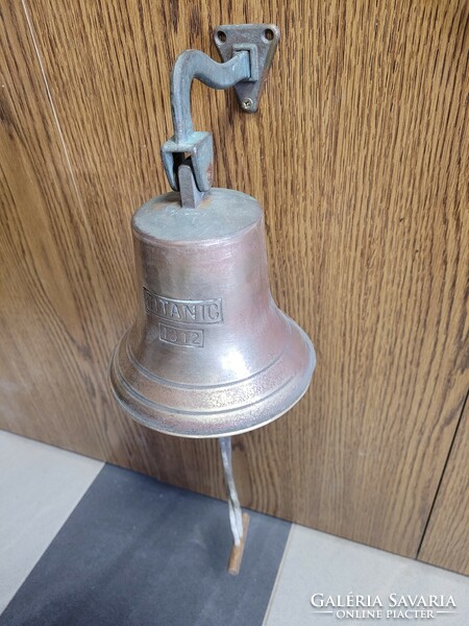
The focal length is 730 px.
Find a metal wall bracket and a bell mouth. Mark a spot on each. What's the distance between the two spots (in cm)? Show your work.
Metal wall bracket: pixel (226, 74), depth ≈ 62.9 cm
Bell mouth: pixel (214, 399), depth ≈ 61.2 cm
Gap across the image ≈ 27.7 cm
Depth gap = 62.9 - 61.2 = 1.7 cm
Straight-line distance = √(gap across the image² + depth gap²) = √(27.7² + 1.7²) = 27.8 cm
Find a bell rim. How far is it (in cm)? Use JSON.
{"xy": [211, 431], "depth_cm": 60.6}
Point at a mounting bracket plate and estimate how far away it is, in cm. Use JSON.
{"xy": [257, 56], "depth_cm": 68.3}
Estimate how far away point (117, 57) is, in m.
0.745
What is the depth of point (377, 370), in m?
0.878
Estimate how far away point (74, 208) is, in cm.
90.6
